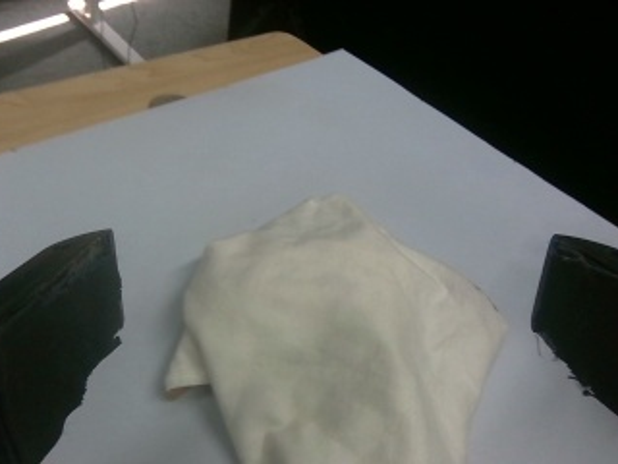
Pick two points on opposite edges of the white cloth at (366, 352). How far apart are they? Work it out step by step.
Real size ≈ 18.4 cm
Edge pixels: (186, 296), (479, 388)
Size in pixels = √((479 − 186)² + (388 − 296)²) = 307 px
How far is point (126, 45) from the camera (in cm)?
152.6
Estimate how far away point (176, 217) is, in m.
0.295
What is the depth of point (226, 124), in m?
0.378
